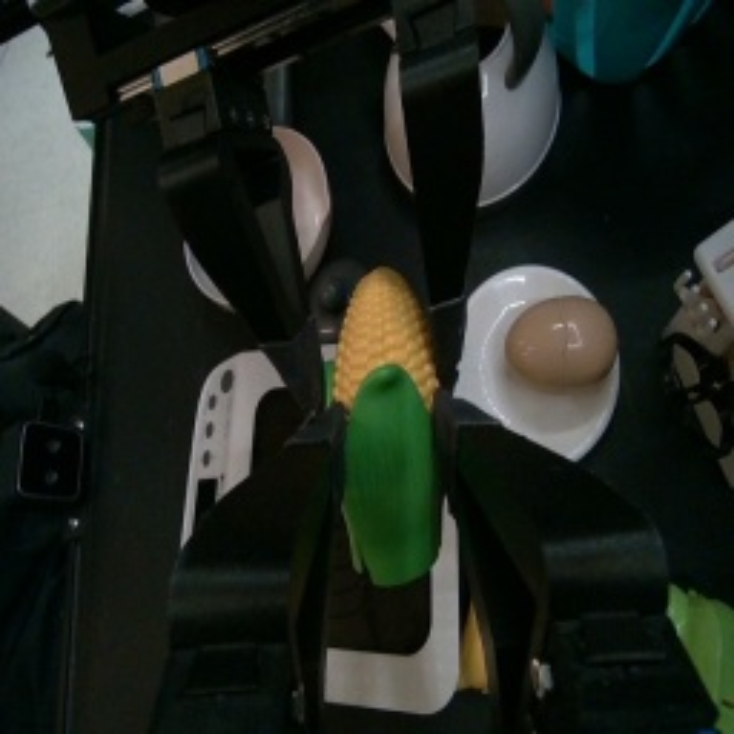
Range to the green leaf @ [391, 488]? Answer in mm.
135 mm
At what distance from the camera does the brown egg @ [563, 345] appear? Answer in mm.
233 mm
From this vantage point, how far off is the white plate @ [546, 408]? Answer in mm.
254 mm
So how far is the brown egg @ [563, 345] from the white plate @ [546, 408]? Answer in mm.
34 mm
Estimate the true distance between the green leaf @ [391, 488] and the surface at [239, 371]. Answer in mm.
184 mm
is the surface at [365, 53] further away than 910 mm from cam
nope
